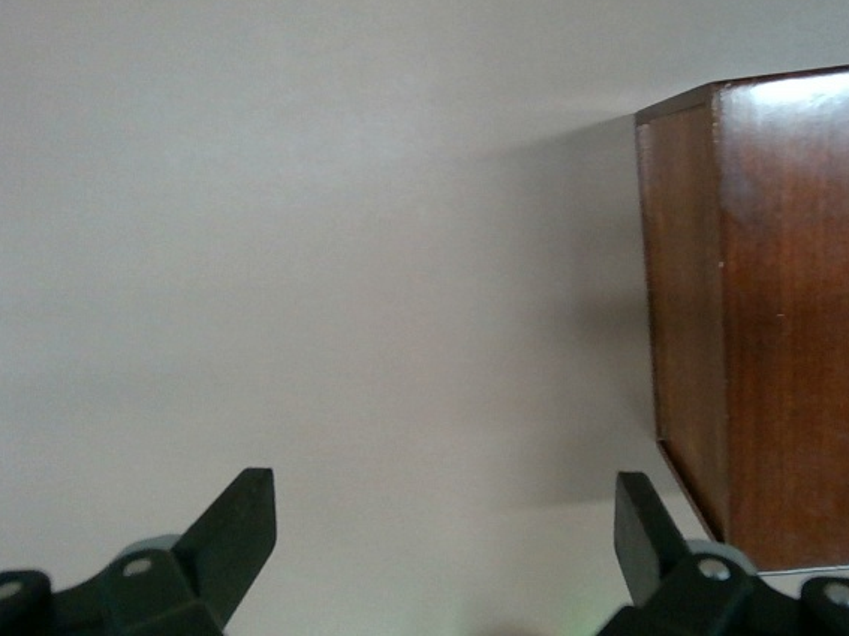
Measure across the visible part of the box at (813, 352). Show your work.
Real span ≈ 33.6 cm
Edges: (793, 73), (829, 564)
Span in pixels = √((829 - 793)² + (564 - 73)²) = 492 px
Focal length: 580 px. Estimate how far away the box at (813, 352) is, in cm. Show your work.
Distance from the camera = focal length × real span / span in pixels = 580 × 33.6 / 492 = 39.6 cm
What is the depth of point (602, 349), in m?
0.603
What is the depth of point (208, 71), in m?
0.565
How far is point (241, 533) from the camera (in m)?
0.130
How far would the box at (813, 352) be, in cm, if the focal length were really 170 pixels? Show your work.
Distance from the camera = focal length × real span / span in pixels = 170 × 33.6 / 492 = 11.6 cm
